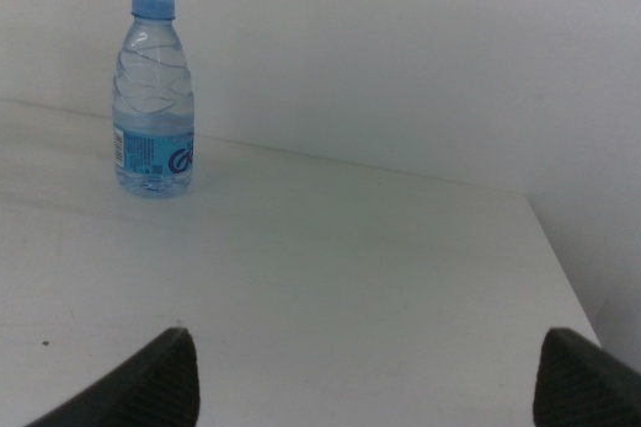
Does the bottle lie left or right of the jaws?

left

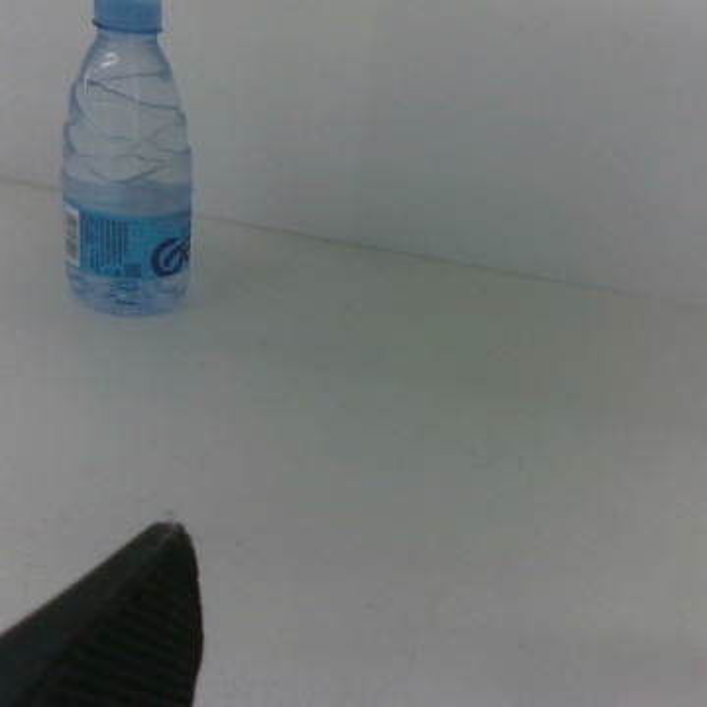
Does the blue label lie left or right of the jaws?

left

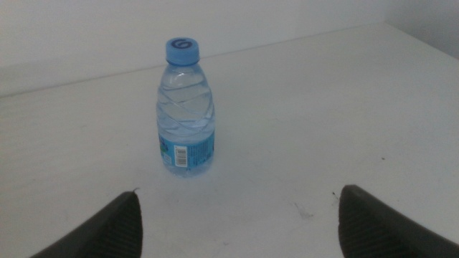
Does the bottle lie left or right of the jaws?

left

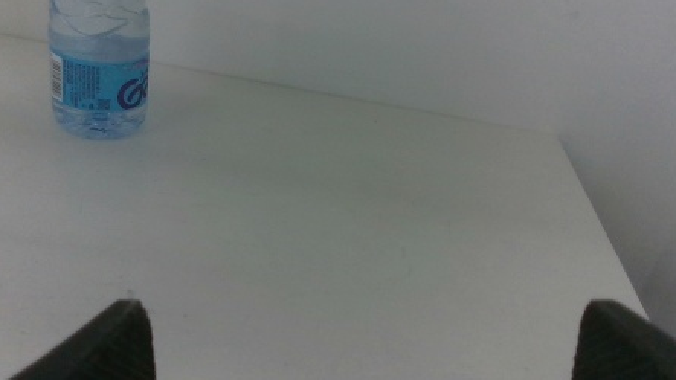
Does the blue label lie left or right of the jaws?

left

